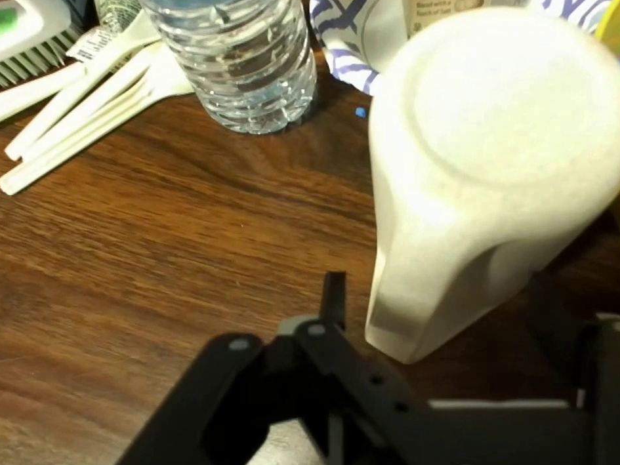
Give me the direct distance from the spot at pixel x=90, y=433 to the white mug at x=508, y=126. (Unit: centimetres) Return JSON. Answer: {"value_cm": 21.0}
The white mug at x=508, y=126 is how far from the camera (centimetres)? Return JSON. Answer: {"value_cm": 11.7}
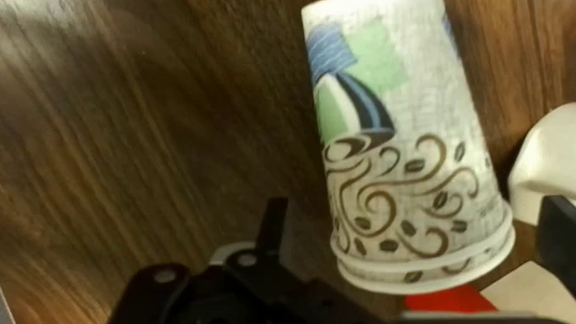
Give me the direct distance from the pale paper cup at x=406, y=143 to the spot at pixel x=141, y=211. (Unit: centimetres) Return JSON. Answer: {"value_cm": 13.7}
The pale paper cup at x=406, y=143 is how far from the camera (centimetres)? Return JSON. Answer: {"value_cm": 16.9}
